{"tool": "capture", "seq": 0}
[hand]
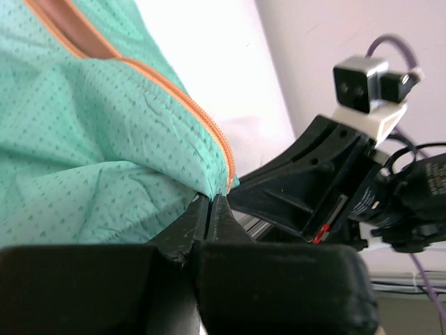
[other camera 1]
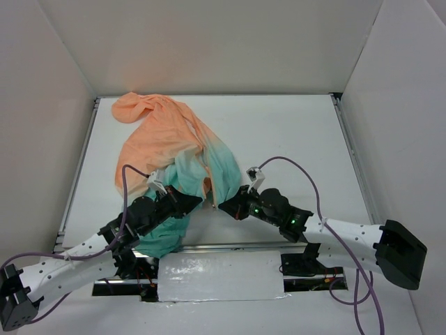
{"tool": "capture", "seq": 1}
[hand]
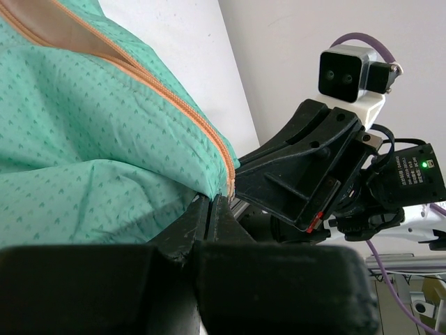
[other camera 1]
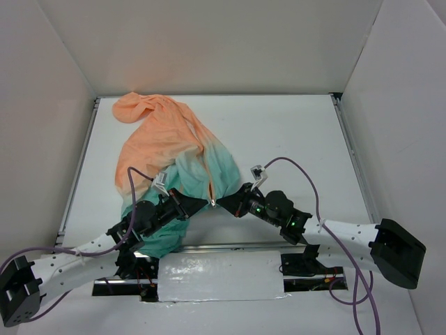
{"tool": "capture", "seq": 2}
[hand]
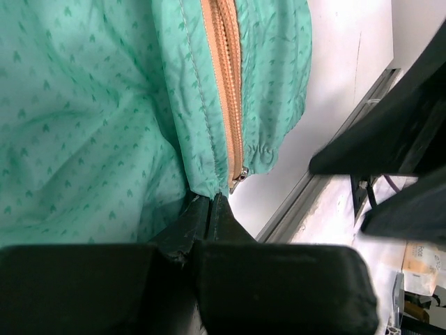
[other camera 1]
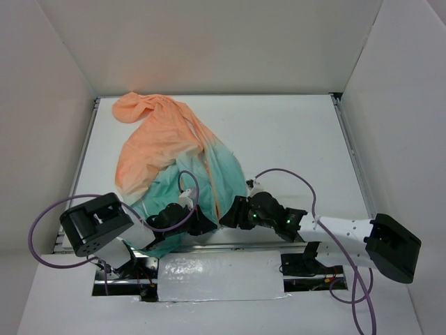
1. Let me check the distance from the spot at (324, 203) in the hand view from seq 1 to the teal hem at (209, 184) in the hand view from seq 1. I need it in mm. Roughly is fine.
121 millimetres
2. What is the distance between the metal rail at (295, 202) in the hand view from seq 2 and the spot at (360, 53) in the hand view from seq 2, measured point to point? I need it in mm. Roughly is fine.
263 millimetres
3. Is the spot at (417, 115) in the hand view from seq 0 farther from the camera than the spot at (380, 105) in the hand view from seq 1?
Yes
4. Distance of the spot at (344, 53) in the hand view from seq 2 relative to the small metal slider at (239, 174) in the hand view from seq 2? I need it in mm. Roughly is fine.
264 millimetres
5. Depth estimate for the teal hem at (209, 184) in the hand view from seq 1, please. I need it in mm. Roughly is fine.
129 millimetres
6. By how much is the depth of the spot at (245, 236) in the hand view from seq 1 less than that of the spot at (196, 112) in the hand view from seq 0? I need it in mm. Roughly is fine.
57 millimetres
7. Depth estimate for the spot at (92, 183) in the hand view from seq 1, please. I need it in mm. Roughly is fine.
128 millimetres
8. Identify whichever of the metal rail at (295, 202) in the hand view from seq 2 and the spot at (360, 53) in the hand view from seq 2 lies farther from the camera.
The spot at (360, 53) in the hand view from seq 2
